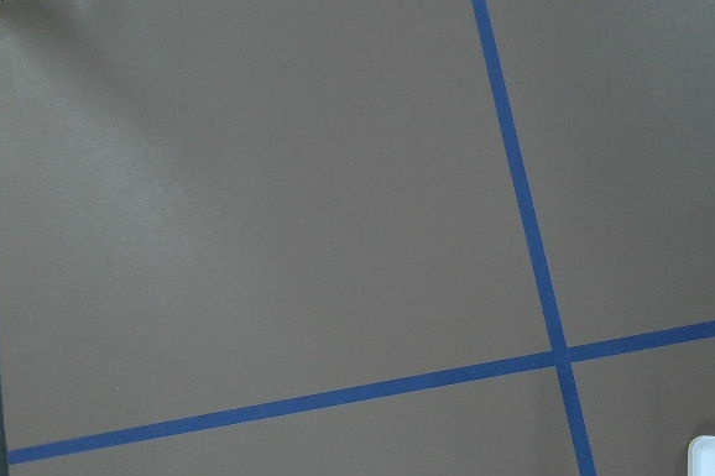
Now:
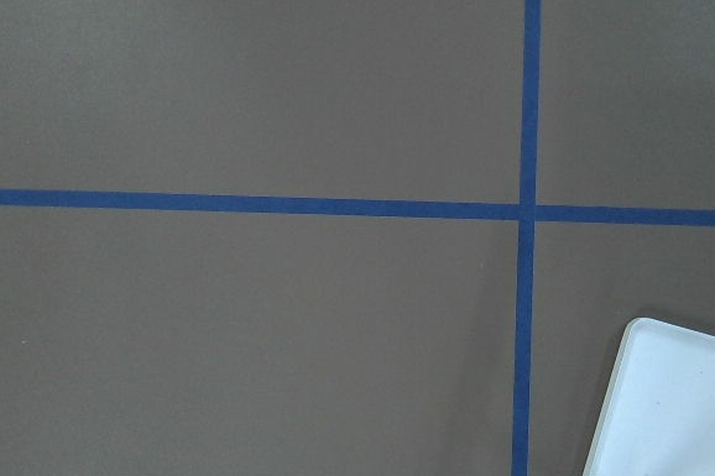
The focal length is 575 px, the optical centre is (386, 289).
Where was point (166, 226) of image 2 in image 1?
[241, 438]
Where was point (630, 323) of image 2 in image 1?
[691, 443]
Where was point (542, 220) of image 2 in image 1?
[577, 361]
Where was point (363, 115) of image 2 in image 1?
[391, 303]
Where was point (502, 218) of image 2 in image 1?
[539, 366]
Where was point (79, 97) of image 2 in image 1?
[154, 341]
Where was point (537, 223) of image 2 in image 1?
[573, 364]
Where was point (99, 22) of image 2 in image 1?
[161, 276]
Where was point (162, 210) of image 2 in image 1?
[236, 424]
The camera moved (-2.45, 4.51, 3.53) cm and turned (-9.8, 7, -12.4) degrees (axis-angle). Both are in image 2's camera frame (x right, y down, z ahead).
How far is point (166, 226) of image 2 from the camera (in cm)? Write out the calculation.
Match in image 1: (241, 438)
Lens distortion: small
With the camera's turn undone = (241, 438) rotated by (9.8, -7, 12.4) degrees = (150, 299)
Shift in y = 299 − 226 = 73 px
Pixels from centre = 299 − 289 = 10 px
Depth = (focal length × move down − pixels from centre × move ahead) / shift = (575 × 4.51 − 10 × 3.53) / 73 = (2593.25 − 35.3) / 73 = 2557.95 / 73 = 35.0 cm
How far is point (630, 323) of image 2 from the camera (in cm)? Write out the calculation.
Match in image 1: (691, 443)
Lens distortion: small
With the camera's turn undone = (691, 443) rotated by (9.8, -7, 12.4) degrees = (571, 386)
Shift in y = 386 − 323 = 63 px
Pixels from centre = 386 − 289 = 97 px
Depth = (focal length × move down − pixels from centre × move ahead) / shift = (575 × 4.51 − 97 × 3.53) / 63 = (2593.25 − 342.41) / 63 = 2250.84 / 63 = 35.7 cm
